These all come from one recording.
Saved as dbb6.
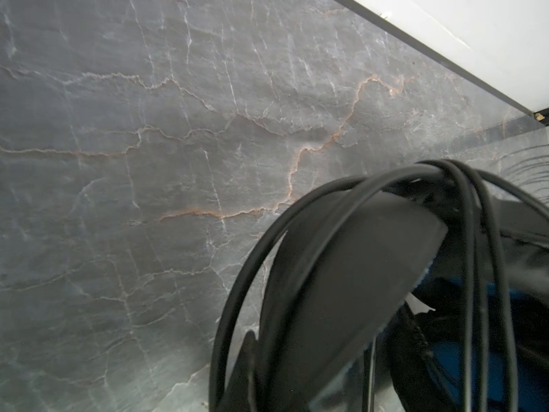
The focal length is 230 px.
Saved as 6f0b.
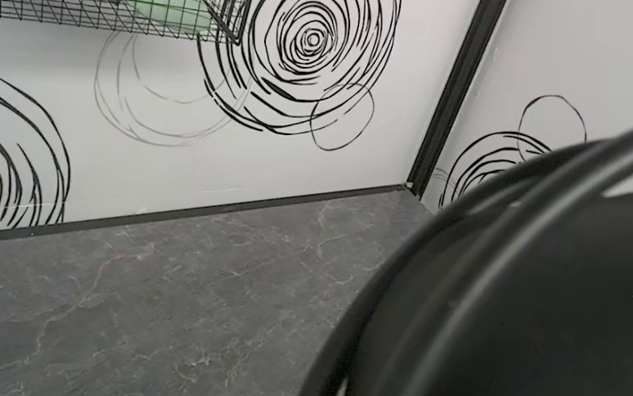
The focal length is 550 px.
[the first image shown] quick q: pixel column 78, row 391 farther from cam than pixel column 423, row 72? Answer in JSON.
{"result": false}
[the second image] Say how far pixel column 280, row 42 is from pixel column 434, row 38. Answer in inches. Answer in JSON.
{"result_in": 11.2}
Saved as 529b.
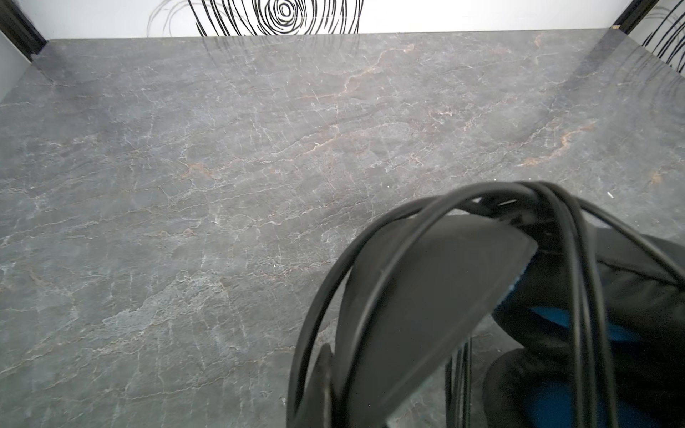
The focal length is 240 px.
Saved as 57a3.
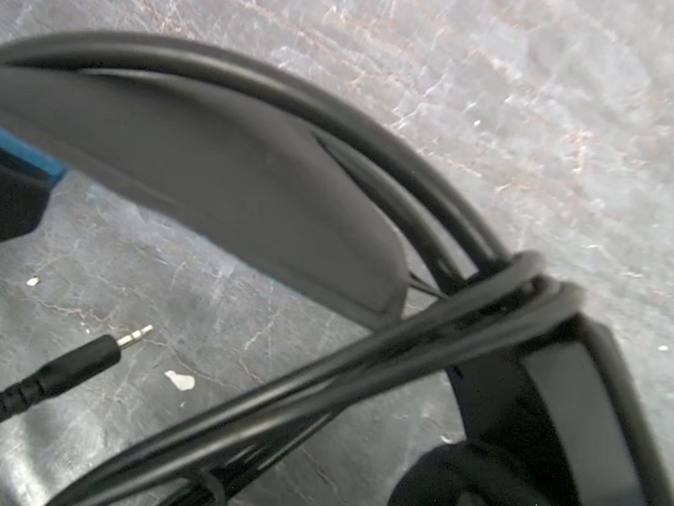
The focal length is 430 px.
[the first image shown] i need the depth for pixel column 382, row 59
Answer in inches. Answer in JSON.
{"result_in": 8.9}
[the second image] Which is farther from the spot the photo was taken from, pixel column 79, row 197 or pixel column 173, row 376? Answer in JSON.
{"result": "pixel column 79, row 197"}
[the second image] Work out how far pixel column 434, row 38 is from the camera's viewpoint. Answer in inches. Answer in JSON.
{"result_in": 34.9}
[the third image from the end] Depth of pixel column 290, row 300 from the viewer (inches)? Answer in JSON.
{"result_in": 27.5}
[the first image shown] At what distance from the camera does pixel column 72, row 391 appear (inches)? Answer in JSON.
{"result_in": 3.5}
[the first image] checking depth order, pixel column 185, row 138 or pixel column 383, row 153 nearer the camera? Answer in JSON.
{"result": "pixel column 185, row 138"}
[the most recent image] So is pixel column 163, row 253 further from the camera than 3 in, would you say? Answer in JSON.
{"result": true}
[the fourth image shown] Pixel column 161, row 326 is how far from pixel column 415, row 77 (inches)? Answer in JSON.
{"result_in": 6.2}
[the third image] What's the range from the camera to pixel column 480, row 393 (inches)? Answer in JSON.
{"result_in": 7.5}
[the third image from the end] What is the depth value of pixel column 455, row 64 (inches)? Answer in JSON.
{"result_in": 37.0}
